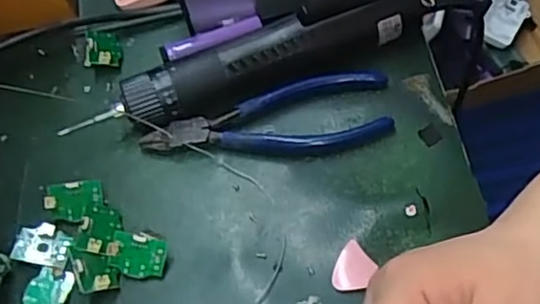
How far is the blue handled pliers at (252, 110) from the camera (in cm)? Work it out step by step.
Edges: (156, 129), (381, 89)
Real size parallel to the image plane ≈ 14.0 cm
Apparent size = √((381 - 156)² + (129 - 89)²) = 229 px
Focal length ≈ 650 px
Distance = focal length × real size / apparent size = 650 × 14.0 / 229 = 39.7 cm
